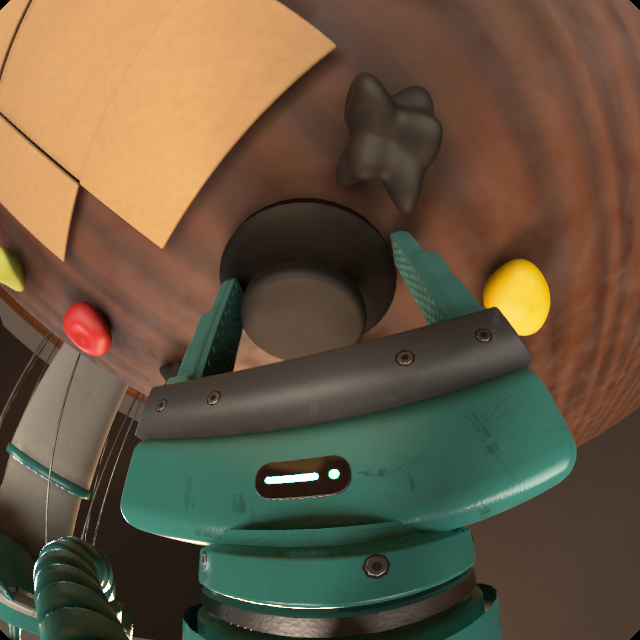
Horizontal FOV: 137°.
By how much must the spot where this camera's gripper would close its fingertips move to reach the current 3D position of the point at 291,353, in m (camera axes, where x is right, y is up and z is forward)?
(-0.014, -0.048, 0.005)

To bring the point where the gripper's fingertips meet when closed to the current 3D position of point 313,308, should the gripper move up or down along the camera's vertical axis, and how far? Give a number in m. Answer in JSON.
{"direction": "down", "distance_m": 0.023}

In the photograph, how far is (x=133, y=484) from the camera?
1.92 inches

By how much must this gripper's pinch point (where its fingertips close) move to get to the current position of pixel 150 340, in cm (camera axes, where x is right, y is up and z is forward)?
(-15.6, -4.8, 6.7)

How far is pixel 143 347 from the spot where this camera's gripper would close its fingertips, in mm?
196

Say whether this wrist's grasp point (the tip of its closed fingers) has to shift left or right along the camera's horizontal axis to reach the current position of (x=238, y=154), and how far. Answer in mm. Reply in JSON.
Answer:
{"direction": "left", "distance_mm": 38}

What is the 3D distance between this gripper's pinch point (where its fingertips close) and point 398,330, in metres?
0.085

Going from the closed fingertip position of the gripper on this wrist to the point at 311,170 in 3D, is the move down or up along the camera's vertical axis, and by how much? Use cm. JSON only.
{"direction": "up", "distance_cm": 4.6}

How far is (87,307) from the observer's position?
179 millimetres

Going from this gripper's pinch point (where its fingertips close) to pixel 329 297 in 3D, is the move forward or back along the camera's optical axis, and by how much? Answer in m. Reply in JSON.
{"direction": "back", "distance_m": 0.025}

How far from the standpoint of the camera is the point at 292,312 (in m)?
0.132

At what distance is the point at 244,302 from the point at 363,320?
0.199ft

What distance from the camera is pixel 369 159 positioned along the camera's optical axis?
0.088m

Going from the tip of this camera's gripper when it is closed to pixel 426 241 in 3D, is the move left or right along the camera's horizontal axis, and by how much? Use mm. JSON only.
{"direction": "right", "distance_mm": 65}

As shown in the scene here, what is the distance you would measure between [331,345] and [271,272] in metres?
0.054

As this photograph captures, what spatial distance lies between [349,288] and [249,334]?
0.061 metres

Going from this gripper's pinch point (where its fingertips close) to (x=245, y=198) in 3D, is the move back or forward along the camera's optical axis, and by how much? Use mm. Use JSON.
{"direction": "back", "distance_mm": 20}

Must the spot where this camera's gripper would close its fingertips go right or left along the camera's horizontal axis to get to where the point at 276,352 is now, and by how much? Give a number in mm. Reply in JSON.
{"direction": "left", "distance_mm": 23}

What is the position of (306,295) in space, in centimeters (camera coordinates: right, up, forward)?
(-0.6, 1.1, 12.5)

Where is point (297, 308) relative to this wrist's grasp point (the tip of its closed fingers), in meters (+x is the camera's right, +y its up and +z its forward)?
(-0.008, -0.023, -0.020)
